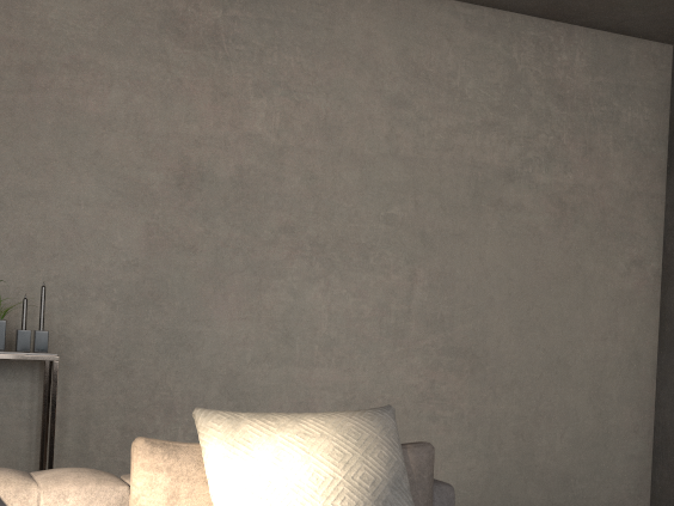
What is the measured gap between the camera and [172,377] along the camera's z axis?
498 cm

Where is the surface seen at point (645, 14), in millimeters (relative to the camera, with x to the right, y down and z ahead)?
(1653, -1267, 5693)

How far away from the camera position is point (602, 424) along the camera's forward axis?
5.89 meters

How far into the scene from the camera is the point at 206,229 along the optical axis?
509 cm

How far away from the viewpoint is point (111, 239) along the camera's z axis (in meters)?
4.91

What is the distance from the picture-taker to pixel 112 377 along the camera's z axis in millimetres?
4879

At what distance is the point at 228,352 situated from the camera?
5.09 meters

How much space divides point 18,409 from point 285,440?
103 inches

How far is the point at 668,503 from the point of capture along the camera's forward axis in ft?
19.2

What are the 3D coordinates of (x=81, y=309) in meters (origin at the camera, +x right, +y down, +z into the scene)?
(-1.16, 0.26, 4.84)

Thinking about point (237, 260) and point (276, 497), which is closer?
point (276, 497)

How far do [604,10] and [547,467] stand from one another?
8.14ft

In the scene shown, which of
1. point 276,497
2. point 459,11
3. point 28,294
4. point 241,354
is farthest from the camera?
point 459,11

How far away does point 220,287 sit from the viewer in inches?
201

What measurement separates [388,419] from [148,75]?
9.41 ft

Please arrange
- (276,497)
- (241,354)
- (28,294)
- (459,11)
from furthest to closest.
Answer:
(459,11) → (241,354) → (28,294) → (276,497)

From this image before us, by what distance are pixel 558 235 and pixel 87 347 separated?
2622 millimetres

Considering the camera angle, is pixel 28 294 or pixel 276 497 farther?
pixel 28 294

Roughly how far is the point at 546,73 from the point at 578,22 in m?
0.34

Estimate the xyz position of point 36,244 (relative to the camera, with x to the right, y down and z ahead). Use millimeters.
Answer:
(-1340, -33, 4789)

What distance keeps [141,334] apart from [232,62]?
1372mm

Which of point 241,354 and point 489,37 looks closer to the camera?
point 241,354

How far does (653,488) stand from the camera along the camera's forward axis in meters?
5.98
